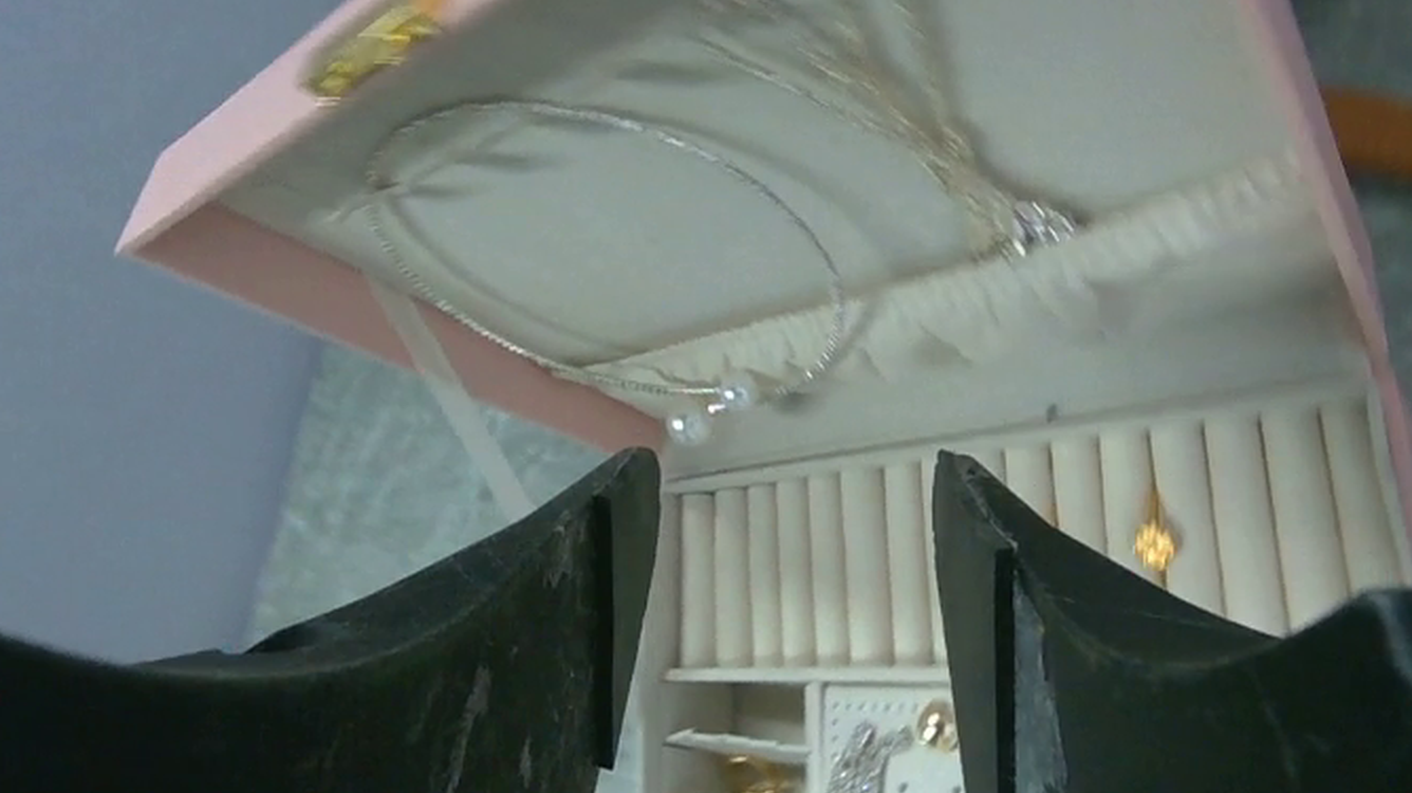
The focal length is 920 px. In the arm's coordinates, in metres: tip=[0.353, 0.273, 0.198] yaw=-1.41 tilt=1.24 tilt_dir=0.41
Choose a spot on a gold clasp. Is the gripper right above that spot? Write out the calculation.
Gold clasp: at (375, 45)
Going straight down, the gripper lands at: (1156, 559)
Gap right in the picture ≈ -0.033 m
Gap up in the picture ≈ 0.060 m
Picture right, in the arm's axes = (cos(yaw), sin(yaw)) = (cos(-1.41), sin(-1.41)) = (0.160, -0.987)
Picture up, in the arm's axes = (-sin(yaw), cos(yaw)) = (0.987, 0.160)
Move = gap right × picture right + gap up × picture up = -0.033 × (0.160, -0.987) + 0.060 × (0.987, 0.160) = (0.054, 0.042) m
New position = tip + move = (0.353, 0.273) + (0.054, 0.042) = (0.407, 0.315) m
Length of the move = √(0.054² + 0.042²) = 0.068 m
Lined up (within 0.02 m)? 0.068 ≥ 0.02, so no
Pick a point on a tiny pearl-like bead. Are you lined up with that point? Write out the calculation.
Tiny pearl-like bead: at (685, 430)
Going straight down, the gripper lands at: (1156, 559)
Gap right in the picture ≈ -0.129 m
Gap up in the picture ≈ 0.043 m
Picture right, in the arm's axes = (cos(yaw), sin(yaw)) = (cos(-1.41), sin(-1.41)) = (0.160, -0.987)
Picture up, in the arm's axes = (-sin(yaw), cos(yaw)) = (0.987, 0.160)
Move = gap right × picture right + gap up × picture up = -0.129 × (0.160, -0.987) + 0.043 × (0.987, 0.160) = (0.022, 0.134) m
New position = tip + move = (0.353, 0.273) + (0.022, 0.134) = (0.375, 0.407) m
Length of the move = √(0.022² + 0.134²) = 0.136 m
Lined up (within 0.02 m)? 0.136 ≥ 0.02, so no
